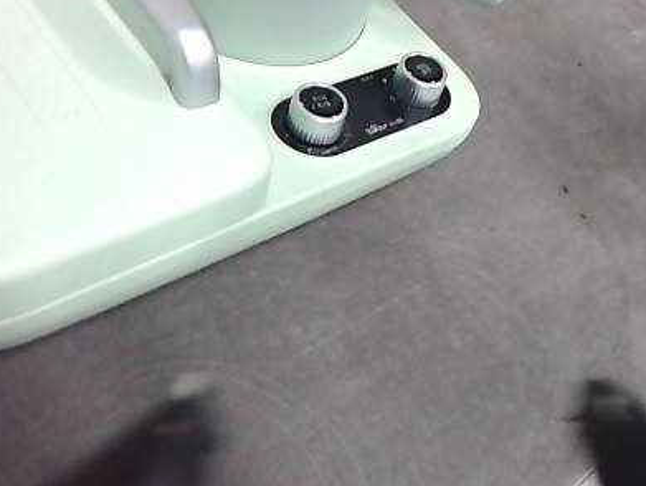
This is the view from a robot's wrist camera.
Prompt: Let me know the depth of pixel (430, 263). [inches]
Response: 19

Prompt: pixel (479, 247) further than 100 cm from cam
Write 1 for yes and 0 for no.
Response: 0

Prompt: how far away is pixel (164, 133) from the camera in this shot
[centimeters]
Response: 37

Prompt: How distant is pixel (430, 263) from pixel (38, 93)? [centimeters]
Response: 25

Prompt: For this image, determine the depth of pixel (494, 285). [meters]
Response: 0.48

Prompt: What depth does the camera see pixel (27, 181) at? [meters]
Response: 0.34

